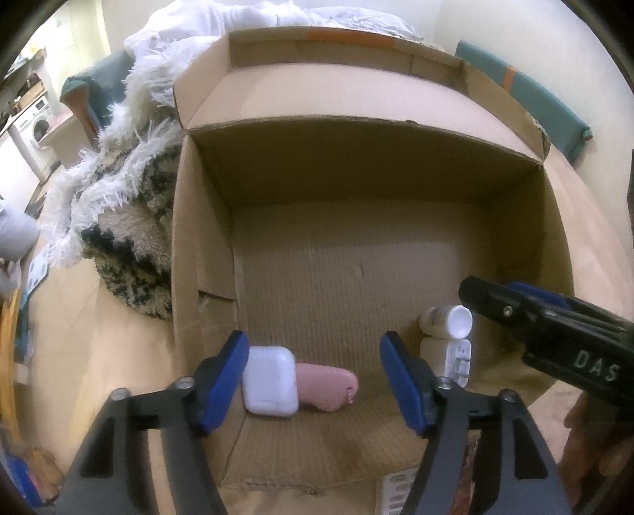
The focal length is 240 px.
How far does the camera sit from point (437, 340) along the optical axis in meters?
0.173

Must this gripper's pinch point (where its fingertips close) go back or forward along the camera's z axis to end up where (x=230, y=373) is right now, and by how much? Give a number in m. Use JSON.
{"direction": "back", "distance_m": 0.040}

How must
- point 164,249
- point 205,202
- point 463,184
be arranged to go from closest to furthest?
point 205,202
point 164,249
point 463,184

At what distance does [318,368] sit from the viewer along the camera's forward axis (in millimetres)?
174

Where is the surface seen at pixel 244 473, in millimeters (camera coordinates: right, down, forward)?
(-36, 104, 89)

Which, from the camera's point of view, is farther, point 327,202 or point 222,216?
point 327,202

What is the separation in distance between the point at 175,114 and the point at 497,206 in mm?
330

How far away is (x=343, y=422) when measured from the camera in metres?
0.146

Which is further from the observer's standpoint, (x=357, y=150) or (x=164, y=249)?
(x=164, y=249)

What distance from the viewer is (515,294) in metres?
0.090

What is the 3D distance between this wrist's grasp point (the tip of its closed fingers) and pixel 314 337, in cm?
6.4

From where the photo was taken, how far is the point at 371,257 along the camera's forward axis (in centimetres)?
20.8

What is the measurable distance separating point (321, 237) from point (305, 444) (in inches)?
6.27

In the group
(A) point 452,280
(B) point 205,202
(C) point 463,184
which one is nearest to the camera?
(B) point 205,202

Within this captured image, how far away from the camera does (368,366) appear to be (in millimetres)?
188

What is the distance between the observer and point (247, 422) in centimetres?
15.0

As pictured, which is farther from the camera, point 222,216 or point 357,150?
point 222,216

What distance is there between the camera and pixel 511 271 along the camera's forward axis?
198 millimetres

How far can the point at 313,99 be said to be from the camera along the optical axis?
0.122 metres

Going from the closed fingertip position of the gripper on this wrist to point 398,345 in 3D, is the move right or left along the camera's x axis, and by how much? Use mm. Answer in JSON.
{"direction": "right", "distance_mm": 38}

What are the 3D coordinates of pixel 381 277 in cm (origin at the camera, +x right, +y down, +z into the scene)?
(5.8, 0.7, 20.6)

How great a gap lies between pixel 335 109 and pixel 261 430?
0.676 ft

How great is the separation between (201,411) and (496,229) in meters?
0.298

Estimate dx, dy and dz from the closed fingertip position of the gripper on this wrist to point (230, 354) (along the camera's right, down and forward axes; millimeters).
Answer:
(-35, 1, -36)

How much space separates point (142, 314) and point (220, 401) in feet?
0.611

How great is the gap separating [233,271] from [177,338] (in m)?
0.108

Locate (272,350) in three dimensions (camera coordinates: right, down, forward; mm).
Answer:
(-32, 60, 174)
